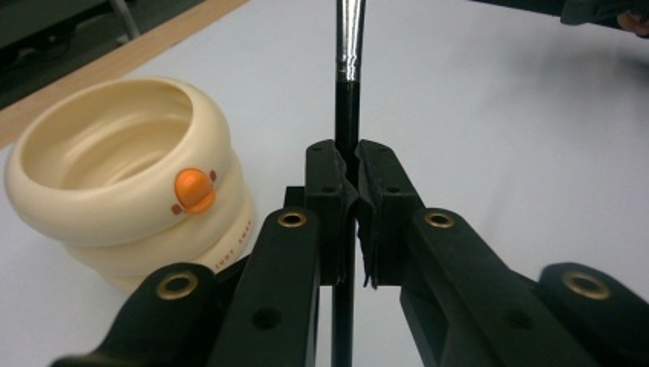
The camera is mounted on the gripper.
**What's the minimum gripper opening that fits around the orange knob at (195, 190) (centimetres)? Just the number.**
1.6

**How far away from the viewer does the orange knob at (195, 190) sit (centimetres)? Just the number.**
14.6

